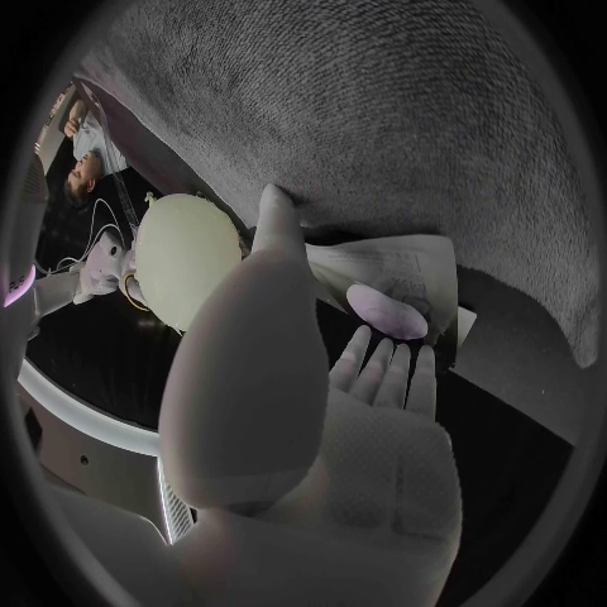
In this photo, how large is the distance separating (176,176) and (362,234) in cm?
29.5

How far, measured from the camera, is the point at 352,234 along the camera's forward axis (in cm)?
9.6

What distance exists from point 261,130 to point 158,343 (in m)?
1.474

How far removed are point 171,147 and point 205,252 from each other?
109 millimetres

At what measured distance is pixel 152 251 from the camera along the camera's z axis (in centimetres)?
16.5

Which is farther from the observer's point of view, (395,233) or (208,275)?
(208,275)

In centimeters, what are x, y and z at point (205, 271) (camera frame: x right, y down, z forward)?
(-12.8, -3.2, 19.9)

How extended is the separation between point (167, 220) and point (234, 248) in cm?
9.9

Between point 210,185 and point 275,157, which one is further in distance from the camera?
point 210,185

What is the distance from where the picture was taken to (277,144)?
0.067 metres

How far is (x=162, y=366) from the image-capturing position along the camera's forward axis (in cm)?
104.0

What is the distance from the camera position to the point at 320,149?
0.192 ft

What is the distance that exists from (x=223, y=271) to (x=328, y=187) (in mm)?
186

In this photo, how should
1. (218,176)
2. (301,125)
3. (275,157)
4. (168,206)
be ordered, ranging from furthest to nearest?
(168,206) → (218,176) → (275,157) → (301,125)

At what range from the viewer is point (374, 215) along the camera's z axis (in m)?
0.072

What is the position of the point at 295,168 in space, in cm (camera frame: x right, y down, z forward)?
(-0.5, -5.3, 7.6)

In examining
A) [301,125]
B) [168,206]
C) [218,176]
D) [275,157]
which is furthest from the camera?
[168,206]

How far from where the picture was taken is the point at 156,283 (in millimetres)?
175

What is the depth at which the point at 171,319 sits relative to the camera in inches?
7.92

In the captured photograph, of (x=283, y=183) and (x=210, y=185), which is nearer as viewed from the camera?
(x=283, y=183)

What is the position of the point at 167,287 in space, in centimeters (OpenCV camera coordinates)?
(-17.8, -1.5, 18.1)

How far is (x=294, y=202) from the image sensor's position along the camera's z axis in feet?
0.336
